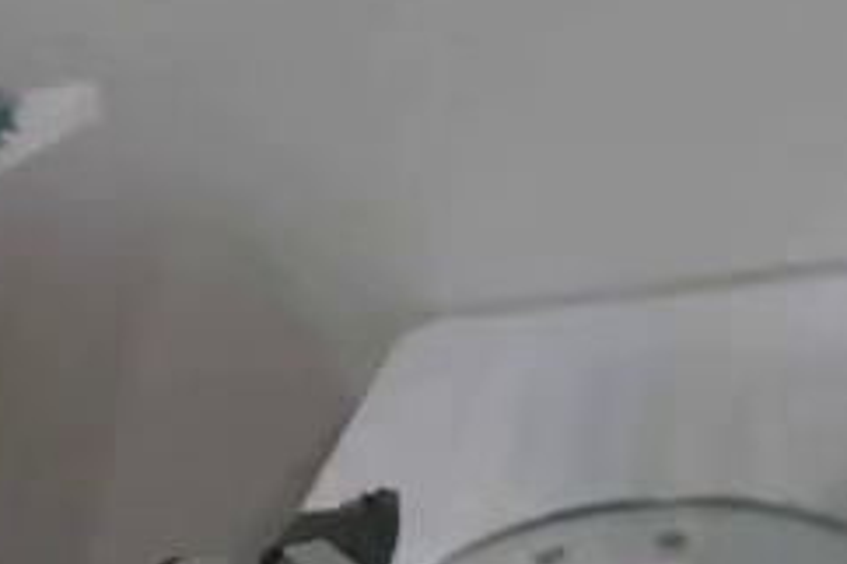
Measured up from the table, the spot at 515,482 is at 0.0 cm.
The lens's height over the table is 30.2 cm.
